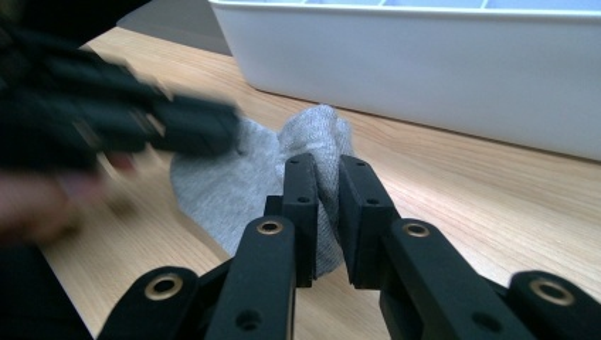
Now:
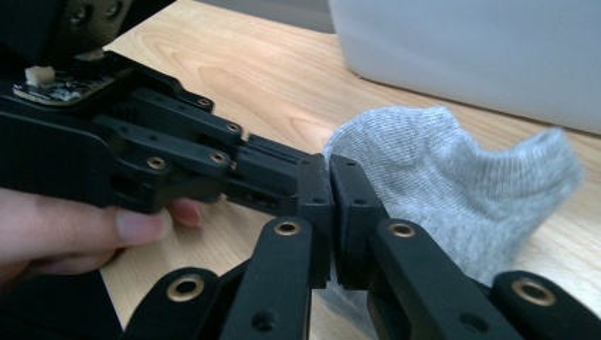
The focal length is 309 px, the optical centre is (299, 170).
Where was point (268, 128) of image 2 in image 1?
hidden
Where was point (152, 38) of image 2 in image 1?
hidden
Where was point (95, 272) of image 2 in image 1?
[34, 247]
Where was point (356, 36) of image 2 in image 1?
[244, 58]
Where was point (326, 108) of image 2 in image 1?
hidden
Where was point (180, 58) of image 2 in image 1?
hidden
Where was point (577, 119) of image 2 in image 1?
[377, 109]
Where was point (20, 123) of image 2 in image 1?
out of view
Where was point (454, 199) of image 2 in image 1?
hidden
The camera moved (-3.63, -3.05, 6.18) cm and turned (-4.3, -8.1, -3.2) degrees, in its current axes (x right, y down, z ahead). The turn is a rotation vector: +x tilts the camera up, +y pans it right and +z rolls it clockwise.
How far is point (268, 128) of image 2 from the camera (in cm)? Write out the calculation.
Same point in image 1: hidden, so can't triangulate
Depth by eye ≈ 19.9 cm
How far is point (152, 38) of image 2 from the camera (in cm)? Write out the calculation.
Same point in image 1: hidden, so can't triangulate
Depth by eye ≈ 34.7 cm
